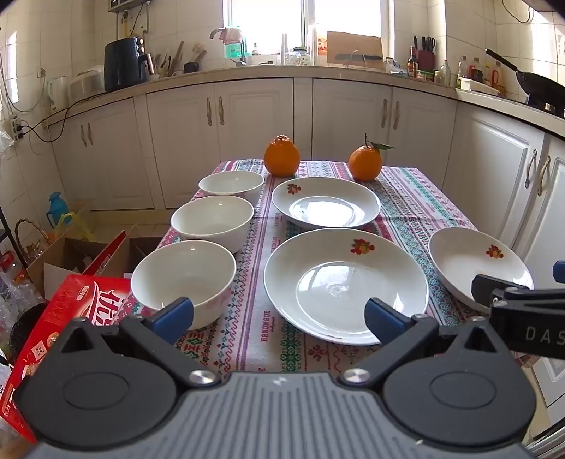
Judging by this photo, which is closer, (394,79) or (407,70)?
(394,79)

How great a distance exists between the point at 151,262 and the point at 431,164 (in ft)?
4.548

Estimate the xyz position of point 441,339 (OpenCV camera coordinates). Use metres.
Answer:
(0.058, 0.036, 0.076)

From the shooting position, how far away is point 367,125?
1126 millimetres

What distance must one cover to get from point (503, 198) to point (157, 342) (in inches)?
45.07

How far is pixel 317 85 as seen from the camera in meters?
1.038

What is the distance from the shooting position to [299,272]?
308 millimetres

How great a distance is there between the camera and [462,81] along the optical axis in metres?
0.966

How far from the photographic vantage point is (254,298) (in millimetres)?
288

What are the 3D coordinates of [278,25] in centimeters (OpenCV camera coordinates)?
(-0.8, -138.0, 130.1)

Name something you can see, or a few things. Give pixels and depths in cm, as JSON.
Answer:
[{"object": "red carton", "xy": [60, 318], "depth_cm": 39.4}]

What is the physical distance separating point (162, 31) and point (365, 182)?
1.717m

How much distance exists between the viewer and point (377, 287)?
294mm

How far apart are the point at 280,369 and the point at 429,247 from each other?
0.241 meters

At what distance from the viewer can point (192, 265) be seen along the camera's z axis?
0.286 metres

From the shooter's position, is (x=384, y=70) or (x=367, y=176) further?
(x=384, y=70)

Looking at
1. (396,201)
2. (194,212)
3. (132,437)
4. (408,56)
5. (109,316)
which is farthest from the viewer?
(408,56)

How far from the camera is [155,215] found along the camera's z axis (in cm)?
146.3
